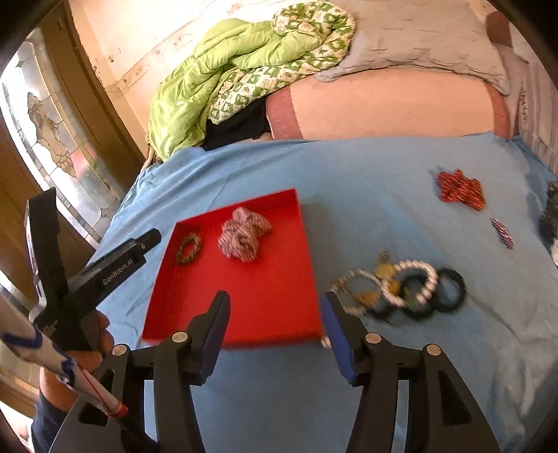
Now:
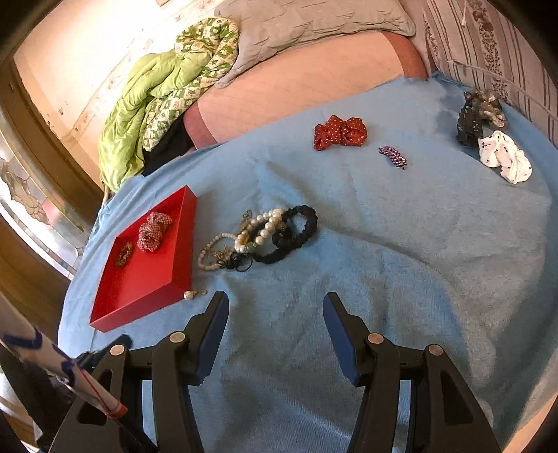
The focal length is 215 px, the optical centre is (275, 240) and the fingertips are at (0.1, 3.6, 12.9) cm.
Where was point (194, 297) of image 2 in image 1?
[331, 343]
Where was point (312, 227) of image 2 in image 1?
[462, 296]
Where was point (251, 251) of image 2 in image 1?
[407, 306]
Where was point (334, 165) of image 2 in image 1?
[462, 226]
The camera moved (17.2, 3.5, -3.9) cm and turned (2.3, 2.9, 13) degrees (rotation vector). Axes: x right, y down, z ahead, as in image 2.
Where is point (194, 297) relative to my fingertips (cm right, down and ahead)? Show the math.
In image 1: (331, 343)
Lens distortion: too large to triangulate
Depth by eye ≈ 24.2 cm
Right of the camera ≈ -9.8 cm
Down from the camera ≈ 6.9 cm
Offset = (right, down, depth) - fingertips = (-9.8, 6.9, 24.2) - (0.1, 3.6, 12.9) = (-9.9, 3.3, 11.3) cm
If I closed now, would that point be between the fingertips? no
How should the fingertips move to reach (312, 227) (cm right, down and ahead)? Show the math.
In image 1: (462, 296)
Lens distortion: too large to triangulate
Depth by eye ≈ 20.9 cm
Right of the camera = (x - centre x) * depth / focal length = (312 - 275) * 20.9 / 215 = 3.6 cm
Down from the camera = (y - centre y) * depth / focal length = (227 - 240) * 20.9 / 215 = -1.3 cm
Offset = (right, down, depth) - fingertips = (3.6, -1.3, 20.9) - (0.1, 3.6, 12.9) = (3.5, -4.9, 8.0) cm
If I closed now, would that point be between the fingertips? no
